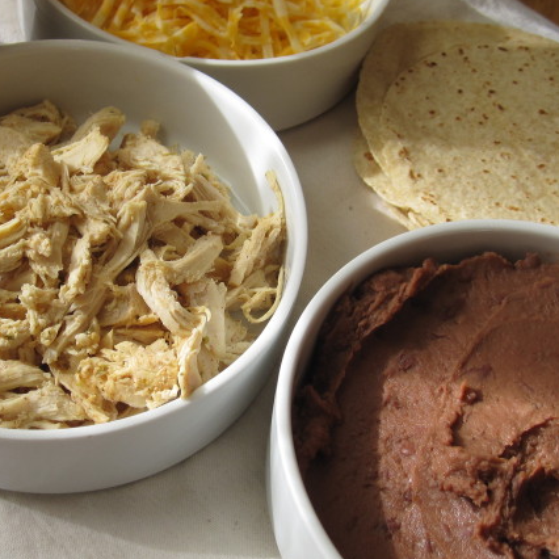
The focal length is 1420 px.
1. So which is further, the white bowl of shredded chicken at (57,261) or the flour tortilla at (381,79)? Answer in a sentence.
It's the flour tortilla.
2. Pixel (194,331) closer than pixel (492,176)? Reply YES or NO.
YES
3. I want to know how far the white bowl of shredded chicken at (57,261) is from the rim of white bowl at (91,429). Tell me briefly.
Around 0.067m, point to point.
